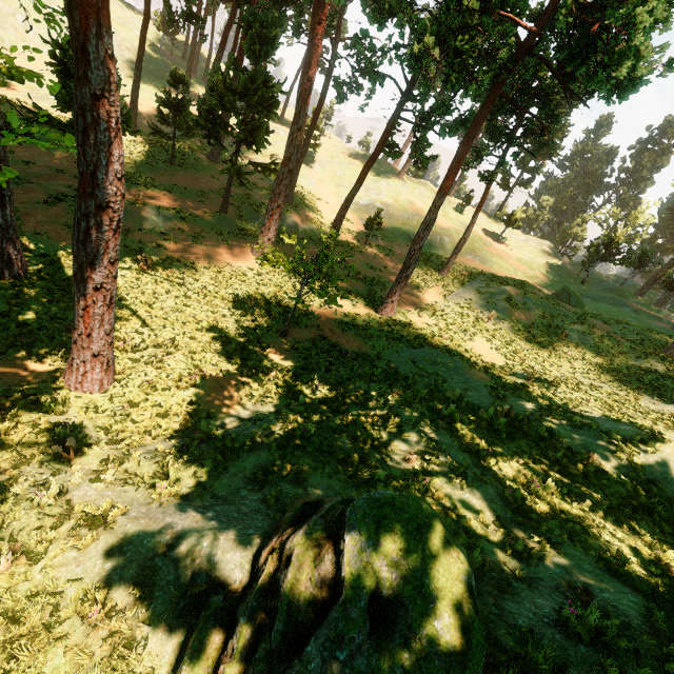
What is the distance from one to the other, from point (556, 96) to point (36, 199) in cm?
3162

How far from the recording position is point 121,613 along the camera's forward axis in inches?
186

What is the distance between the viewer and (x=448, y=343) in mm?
19891

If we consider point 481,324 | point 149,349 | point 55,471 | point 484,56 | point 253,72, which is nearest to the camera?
point 55,471

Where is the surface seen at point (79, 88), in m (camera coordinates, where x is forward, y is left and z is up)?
(6.40, 4.89, 4.71)

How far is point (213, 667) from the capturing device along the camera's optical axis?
4.15 meters

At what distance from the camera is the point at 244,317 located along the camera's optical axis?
629 inches

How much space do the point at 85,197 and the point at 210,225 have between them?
613 inches

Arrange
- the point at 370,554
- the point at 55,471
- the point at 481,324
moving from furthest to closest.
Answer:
the point at 481,324
the point at 55,471
the point at 370,554

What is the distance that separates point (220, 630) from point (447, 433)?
7598mm

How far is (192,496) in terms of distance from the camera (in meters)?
7.11

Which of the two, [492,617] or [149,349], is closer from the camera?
[492,617]

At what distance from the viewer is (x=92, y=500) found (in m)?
6.33

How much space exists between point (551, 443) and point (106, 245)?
46.1ft

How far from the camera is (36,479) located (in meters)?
6.48

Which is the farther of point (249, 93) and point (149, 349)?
point (249, 93)

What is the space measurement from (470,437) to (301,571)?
7422mm

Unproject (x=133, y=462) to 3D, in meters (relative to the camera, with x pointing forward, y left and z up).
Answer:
(7.85, 4.75, -2.93)

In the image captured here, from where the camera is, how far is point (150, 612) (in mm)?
4828

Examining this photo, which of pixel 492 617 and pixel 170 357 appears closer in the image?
pixel 492 617

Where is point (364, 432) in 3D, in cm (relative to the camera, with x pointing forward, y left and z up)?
(1066, -88, -301)

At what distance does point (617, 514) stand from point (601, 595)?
341cm

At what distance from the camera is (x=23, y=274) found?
12664 millimetres
